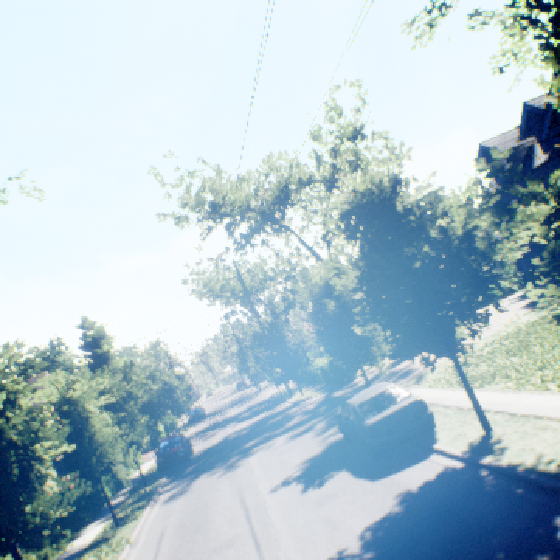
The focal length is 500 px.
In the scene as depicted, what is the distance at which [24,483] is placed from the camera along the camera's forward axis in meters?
10.1

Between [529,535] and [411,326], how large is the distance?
5.34 metres

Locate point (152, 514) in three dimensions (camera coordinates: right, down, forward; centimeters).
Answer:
(-491, 909, 1825)

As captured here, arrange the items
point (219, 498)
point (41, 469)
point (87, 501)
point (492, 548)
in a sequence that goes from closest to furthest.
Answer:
point (492, 548) → point (41, 469) → point (219, 498) → point (87, 501)

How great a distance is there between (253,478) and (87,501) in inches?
378

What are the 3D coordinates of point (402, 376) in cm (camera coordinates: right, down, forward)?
(637, 518, 2610)

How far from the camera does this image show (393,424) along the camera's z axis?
12.9m

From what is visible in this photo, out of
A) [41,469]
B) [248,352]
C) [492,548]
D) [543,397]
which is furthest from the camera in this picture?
[248,352]

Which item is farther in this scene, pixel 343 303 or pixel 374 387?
pixel 343 303

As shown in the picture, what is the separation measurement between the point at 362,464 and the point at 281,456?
607cm

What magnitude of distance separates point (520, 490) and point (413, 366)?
18939 millimetres

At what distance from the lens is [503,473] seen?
934cm

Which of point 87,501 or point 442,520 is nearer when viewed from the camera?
point 442,520

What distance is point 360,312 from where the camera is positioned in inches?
489

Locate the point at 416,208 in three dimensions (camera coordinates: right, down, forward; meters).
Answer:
(3.32, -1.68, 12.57)

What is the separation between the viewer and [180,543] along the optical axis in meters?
13.1

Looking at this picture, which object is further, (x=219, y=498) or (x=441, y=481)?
(x=219, y=498)

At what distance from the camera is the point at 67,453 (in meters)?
16.8

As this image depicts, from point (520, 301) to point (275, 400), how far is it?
22.3m

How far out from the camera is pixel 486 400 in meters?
14.6

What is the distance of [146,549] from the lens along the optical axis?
13.8 meters

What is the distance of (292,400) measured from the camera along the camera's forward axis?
120ft

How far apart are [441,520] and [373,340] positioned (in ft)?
39.8
